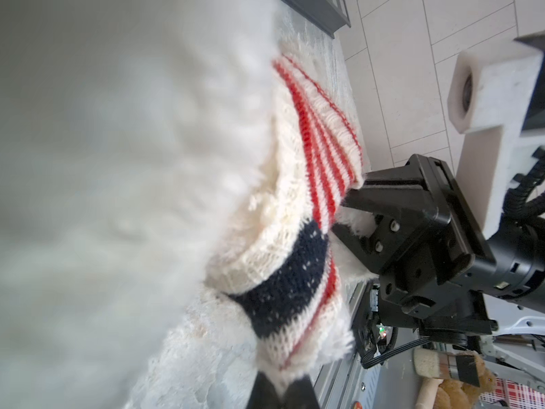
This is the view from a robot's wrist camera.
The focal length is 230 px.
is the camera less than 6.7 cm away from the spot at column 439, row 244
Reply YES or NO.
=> NO
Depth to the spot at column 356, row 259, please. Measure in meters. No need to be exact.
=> The spot at column 356, row 259 sits about 0.18 m away.
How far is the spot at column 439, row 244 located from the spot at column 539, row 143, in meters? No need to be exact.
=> Around 0.06 m.
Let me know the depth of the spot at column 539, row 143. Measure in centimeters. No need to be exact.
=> I'd say 10 cm.
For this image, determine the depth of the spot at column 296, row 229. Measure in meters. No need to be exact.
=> Maybe 0.07 m.
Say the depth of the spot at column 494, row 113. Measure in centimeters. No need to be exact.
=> About 10 cm from the camera.
